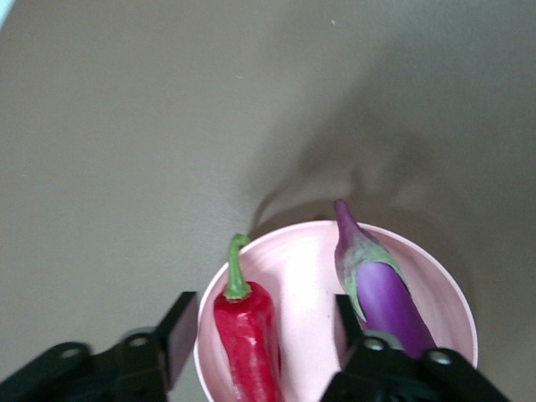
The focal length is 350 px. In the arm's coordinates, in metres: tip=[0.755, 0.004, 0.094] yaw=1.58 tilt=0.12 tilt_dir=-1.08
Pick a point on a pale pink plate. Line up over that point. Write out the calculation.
Pale pink plate: pixel (304, 263)
Spot straight below the gripper: (286, 259)
Offset right in the image ≈ 0.012 m
Offset up in the image ≈ -0.003 m
Image right, in the arm's axes = (cos(yaw), sin(yaw)) = (cos(1.58), sin(1.58)) = (-0.009, 1.000)
Image up, in the arm's axes = (-sin(yaw), cos(yaw)) = (-1.000, -0.009)
Move = offset right × image right + offset up × image up = 0.012 × (-0.009, 1.000) + (-0.003) × (-1.000, -0.009) = (0.003, 0.012) m
Target = tip + move = (0.755, 0.004) + (0.003, 0.012) = (0.758, 0.016) m
Length of the move = √(0.003² + 0.012²) = 0.012 m
Lined up to begin with (within 0.02 m)? 0.012 < 0.02, so yes
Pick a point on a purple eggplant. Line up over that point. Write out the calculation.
Purple eggplant: pixel (384, 298)
Spot straight below the gripper: (286, 259)
Offset right in the image ≈ 0.062 m
Offset up in the image ≈ -0.007 m
Image right, in the arm's axes = (cos(yaw), sin(yaw)) = (cos(1.58), sin(1.58)) = (-0.009, 1.000)
Image up, in the arm's axes = (-sin(yaw), cos(yaw)) = (-1.000, -0.009)
Move = offset right × image right + offset up × image up = 0.062 × (-0.009, 1.000) + (-0.007) × (-1.000, -0.009) = (0.006, 0.062) m
Target = tip + move = (0.755, 0.004) + (0.006, 0.062) = (0.761, 0.066) m
Length of the move = √(0.006² + 0.062²) = 0.062 m
Lined up to begin with (within 0.02 m)? 0.062 ≥ 0.02, so no
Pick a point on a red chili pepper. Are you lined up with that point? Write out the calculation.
Red chili pepper: pixel (248, 336)
Spot straight below the gripper: (286, 259)
Offset right in the image ≈ -0.022 m
Offset up in the image ≈ -0.042 m
Image right, in the arm's axes = (cos(yaw), sin(yaw)) = (cos(1.58), sin(1.58)) = (-0.009, 1.000)
Image up, in the arm's axes = (-sin(yaw), cos(yaw)) = (-1.000, -0.009)
Move = offset right × image right + offset up × image up = -0.022 × (-0.009, 1.000) + (-0.042) × (-1.000, -0.009) = (0.042, -0.022) m
Target = tip + move = (0.755, 0.004) + (0.042, -0.022) = (0.797, -0.018) m
Length of the move = √(0.042² + (-0.022)²) = 0.047 m
Lined up (within 0.02 m)? 0.047 ≥ 0.02, so no
